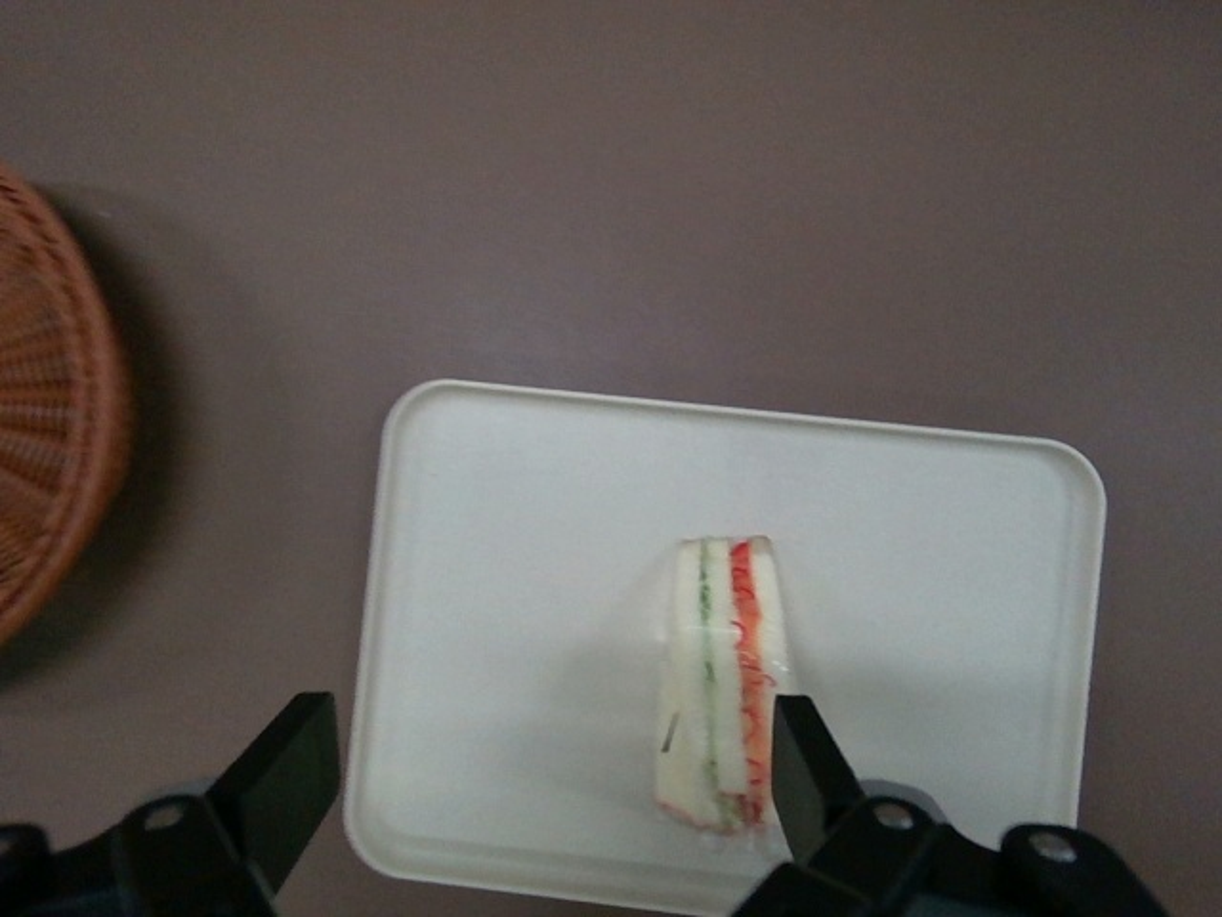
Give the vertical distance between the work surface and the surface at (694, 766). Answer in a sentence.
It's 0.058 m up.
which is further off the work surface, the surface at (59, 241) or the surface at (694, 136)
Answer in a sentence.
The surface at (59, 241) is higher.
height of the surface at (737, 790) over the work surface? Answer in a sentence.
Its height is 0.076 m.
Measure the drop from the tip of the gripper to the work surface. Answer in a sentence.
I'd estimate 0.233 m.
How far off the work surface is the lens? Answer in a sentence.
It's 0.397 m up.
